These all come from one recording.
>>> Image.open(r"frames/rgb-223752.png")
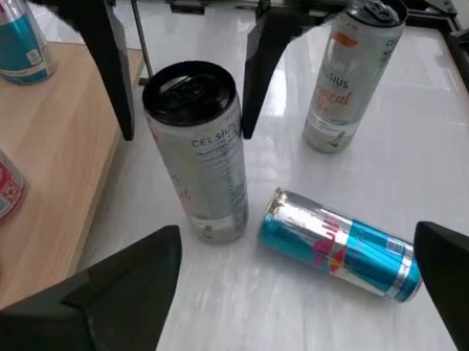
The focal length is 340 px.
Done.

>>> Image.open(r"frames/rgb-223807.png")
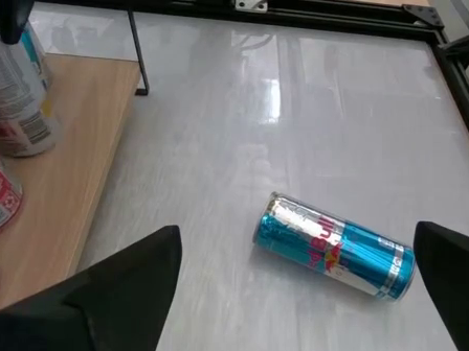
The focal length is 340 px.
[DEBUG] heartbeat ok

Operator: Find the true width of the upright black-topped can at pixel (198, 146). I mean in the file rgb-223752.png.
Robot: The upright black-topped can at pixel (198, 146): about 51 mm.
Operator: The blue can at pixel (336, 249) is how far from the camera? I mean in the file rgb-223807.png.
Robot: Maybe 288 mm.
